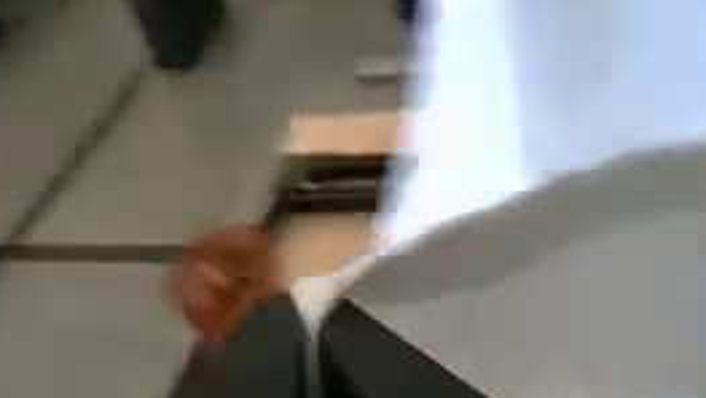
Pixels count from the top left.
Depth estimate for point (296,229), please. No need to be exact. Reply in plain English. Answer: 3 feet, roughly.
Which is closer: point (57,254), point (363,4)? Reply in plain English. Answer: point (57,254)
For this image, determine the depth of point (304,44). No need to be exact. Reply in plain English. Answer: Roughly 11 feet from the viewpoint.
